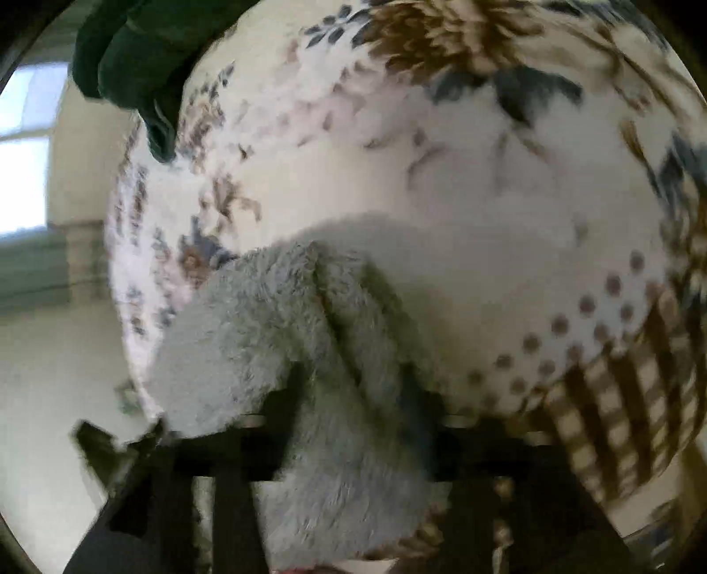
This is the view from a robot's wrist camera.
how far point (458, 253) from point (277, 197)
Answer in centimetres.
16.0
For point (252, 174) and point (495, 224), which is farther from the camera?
point (252, 174)
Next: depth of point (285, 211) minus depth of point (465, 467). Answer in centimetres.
16.2
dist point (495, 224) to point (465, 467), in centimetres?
12.1
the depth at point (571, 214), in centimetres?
10.4
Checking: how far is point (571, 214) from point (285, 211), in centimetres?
20.8
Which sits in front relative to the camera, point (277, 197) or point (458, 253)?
point (458, 253)
